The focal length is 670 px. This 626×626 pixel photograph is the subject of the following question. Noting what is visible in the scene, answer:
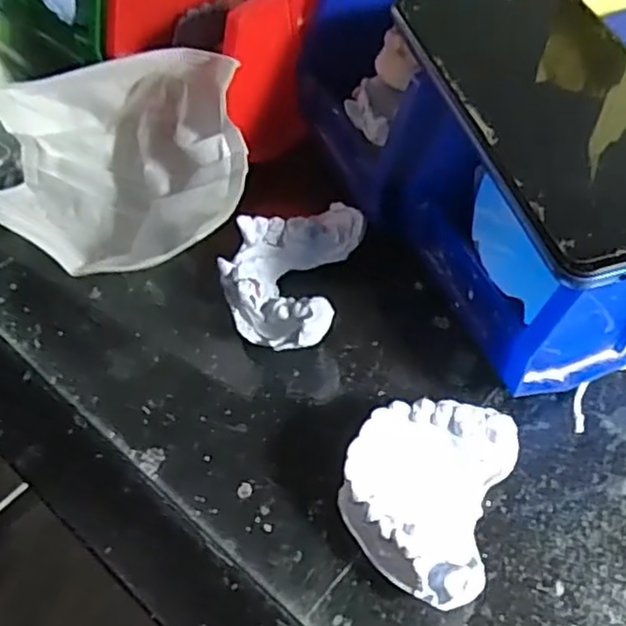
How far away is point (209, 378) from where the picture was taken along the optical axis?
294 mm

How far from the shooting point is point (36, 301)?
1.077 ft

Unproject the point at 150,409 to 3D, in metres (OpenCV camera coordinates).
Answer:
(-0.069, 0.041, 0.286)

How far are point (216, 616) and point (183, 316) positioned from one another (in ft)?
0.44

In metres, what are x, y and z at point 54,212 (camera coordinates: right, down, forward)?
(-0.134, -0.052, 0.353)

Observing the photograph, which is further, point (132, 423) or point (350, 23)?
point (350, 23)

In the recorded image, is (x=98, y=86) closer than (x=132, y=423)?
No

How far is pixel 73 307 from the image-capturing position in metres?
0.32

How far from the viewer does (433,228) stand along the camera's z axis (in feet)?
0.93

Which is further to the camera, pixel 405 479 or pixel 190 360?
pixel 190 360

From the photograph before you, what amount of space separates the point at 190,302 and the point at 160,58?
0.12m

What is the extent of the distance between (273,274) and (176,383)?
0.220 ft

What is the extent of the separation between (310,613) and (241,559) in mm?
32

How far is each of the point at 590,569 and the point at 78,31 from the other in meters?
0.37

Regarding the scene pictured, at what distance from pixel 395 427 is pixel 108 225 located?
0.19 meters

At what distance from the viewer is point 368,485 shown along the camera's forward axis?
9.18 inches

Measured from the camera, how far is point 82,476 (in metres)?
0.27

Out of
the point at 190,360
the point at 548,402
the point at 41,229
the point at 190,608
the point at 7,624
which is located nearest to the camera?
the point at 190,608

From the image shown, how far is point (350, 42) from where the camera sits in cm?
32.2

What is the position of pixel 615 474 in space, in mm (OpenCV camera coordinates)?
(115, 61, 252)

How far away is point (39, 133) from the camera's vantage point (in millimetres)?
353

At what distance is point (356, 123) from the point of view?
309mm

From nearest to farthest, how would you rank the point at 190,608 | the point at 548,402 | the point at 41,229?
the point at 190,608 < the point at 548,402 < the point at 41,229
